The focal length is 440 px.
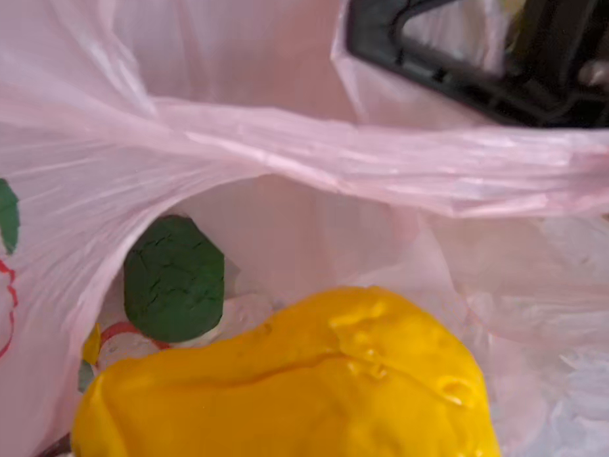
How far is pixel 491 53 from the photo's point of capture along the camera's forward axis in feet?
0.436

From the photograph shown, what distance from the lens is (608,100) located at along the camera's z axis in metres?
0.122

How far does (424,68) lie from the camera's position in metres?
0.126

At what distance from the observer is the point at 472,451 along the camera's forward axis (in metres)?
0.070

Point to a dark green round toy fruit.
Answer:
(172, 278)

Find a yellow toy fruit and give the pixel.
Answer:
[299,442]
